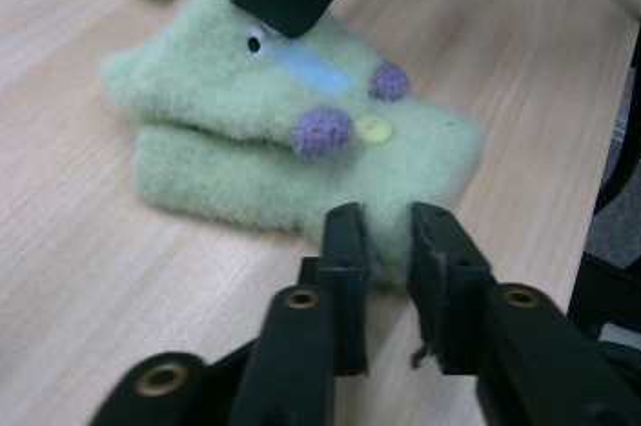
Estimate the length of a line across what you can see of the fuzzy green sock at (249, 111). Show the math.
Real span ≈ 9.6 cm
Edge pixels: (104, 67), (462, 178)
Span in pixels = √((462 − 104)² + (178 − 67)²) = 375 px
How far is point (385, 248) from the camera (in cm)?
9.1
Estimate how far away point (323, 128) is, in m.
0.09
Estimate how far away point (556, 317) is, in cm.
6.2
